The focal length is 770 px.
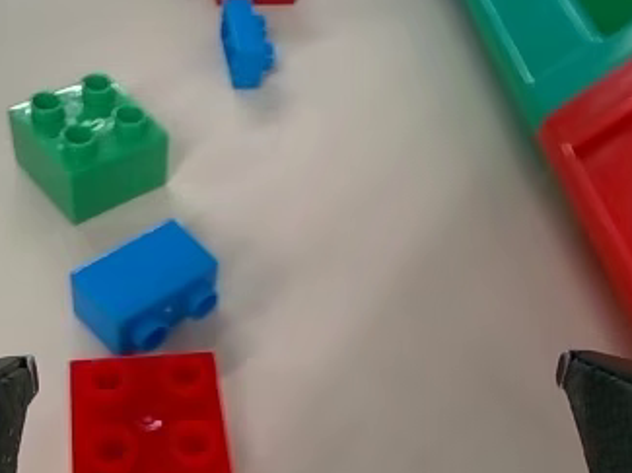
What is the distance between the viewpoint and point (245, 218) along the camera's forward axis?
0.226 m

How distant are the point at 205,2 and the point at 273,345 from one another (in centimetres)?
15.8

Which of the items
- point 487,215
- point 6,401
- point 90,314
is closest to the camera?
point 6,401

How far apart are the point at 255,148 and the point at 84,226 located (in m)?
0.062

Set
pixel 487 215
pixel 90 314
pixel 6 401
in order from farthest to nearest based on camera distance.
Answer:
1. pixel 487 215
2. pixel 90 314
3. pixel 6 401

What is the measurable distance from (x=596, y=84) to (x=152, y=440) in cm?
15.6

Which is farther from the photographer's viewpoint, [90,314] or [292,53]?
[292,53]

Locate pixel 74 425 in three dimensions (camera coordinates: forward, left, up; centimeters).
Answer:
(14.8, 4.8, -3.7)

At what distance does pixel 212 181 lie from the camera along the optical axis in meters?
0.235

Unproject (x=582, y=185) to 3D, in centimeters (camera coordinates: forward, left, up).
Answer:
(21.7, -7.2, 1.3)

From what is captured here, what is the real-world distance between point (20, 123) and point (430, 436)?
0.447ft

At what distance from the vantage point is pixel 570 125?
22.4 cm

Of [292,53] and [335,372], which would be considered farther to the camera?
[292,53]

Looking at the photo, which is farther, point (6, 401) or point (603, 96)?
point (603, 96)

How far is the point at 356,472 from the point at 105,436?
0.194 ft

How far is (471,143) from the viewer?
26.8 centimetres

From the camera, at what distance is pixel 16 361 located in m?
0.094

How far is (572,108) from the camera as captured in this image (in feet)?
0.740

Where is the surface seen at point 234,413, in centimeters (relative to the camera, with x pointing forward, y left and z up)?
(17.9, 1.9, -4.2)

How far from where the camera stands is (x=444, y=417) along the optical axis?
7.37 inches

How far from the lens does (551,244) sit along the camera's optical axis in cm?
23.9

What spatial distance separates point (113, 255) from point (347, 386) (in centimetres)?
6.6

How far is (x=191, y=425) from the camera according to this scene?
15.2cm
